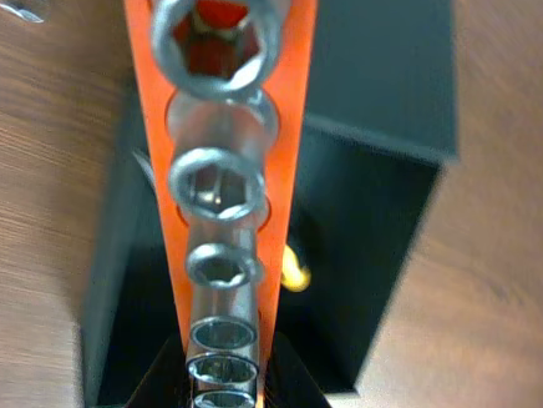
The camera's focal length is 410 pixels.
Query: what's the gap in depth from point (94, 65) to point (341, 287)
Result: 9.8 cm
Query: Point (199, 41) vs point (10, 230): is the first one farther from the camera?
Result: nope
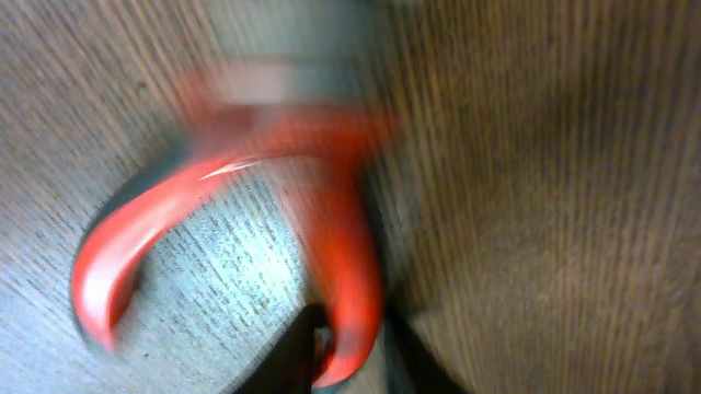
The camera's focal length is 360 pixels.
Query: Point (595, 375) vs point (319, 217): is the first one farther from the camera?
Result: yep
